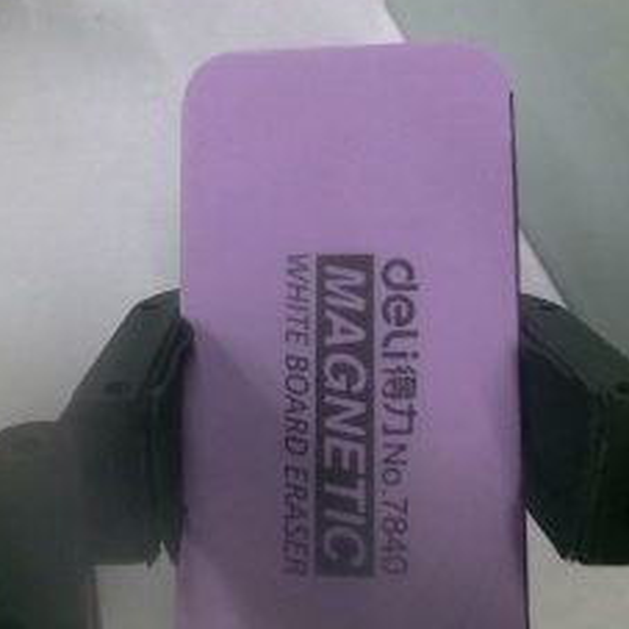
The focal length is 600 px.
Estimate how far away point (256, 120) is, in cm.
9.1
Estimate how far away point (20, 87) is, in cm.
21.4
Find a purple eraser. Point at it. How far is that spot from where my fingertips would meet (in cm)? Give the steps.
Where the fingertips would meet: pixel (334, 331), depth ≈ 11.2 cm
Purple eraser: pixel (350, 408), depth ≈ 8.6 cm
Ahead = object depth - fingertip depth = 8.6 - 11.2 = -2.6 cm
Right of the fingertips ≈ 0.0 cm
Down from the fingertips ≈ 1.0 cm
Distance = √(ahead² + right² + down²) = √((-2.6)² + 0.0² + 1.0²) = 2.8 cm
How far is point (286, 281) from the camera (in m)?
0.088
